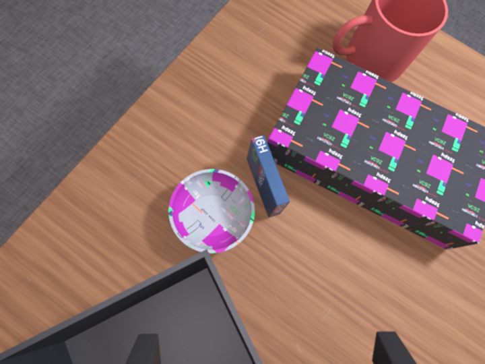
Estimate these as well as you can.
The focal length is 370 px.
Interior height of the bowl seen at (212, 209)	1.2 inches
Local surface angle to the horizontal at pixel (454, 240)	90 deg
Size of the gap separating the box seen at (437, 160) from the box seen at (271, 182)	0.2 inches
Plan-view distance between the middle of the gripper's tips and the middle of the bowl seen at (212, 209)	4.3 inches
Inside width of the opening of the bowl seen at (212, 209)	3.5 inches
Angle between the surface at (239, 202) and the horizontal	48 deg
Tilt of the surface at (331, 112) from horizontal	0 deg
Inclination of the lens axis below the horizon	72 deg
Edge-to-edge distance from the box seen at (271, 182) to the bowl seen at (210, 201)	0.6 inches
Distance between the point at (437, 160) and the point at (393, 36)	5.9 inches
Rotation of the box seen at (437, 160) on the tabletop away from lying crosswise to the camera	27 deg
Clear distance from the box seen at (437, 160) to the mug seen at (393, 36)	0.9 inches
